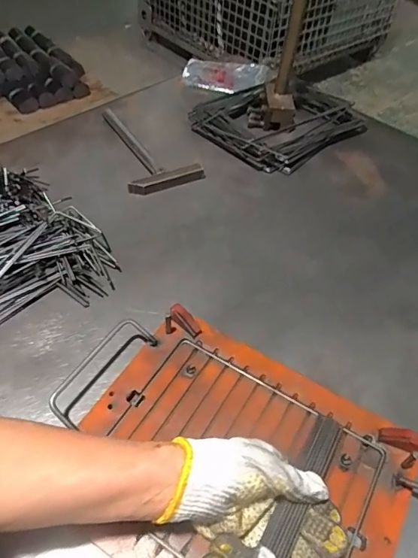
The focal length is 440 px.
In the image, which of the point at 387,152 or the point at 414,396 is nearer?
the point at 414,396

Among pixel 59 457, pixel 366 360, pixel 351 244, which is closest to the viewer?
pixel 59 457

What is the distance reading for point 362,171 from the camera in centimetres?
76.1

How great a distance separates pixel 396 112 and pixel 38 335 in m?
2.257

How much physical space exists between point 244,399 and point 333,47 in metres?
2.218

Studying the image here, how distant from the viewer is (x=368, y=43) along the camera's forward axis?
227.8cm

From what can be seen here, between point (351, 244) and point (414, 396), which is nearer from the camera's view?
point (414, 396)

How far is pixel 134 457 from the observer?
1.051 feet

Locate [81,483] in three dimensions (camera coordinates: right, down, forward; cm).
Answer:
(-8.8, 14.1, 30.1)

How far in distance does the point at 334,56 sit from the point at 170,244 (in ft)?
6.834

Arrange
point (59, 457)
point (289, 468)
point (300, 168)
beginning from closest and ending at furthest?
point (59, 457) < point (289, 468) < point (300, 168)

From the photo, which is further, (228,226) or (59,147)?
(59,147)

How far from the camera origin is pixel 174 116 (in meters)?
0.947

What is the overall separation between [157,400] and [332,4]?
6.894 ft

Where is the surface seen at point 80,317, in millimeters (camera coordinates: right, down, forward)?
(-158, 48, 538)

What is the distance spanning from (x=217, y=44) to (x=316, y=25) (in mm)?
474

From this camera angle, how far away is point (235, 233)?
2.144ft

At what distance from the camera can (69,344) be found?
515 millimetres

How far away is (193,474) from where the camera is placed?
1.061 feet

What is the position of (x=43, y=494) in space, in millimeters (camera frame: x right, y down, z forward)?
(-110, 144, 291)

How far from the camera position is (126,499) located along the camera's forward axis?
31.4 centimetres

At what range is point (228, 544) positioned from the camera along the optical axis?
344 mm

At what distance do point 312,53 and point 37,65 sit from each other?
1.277 metres
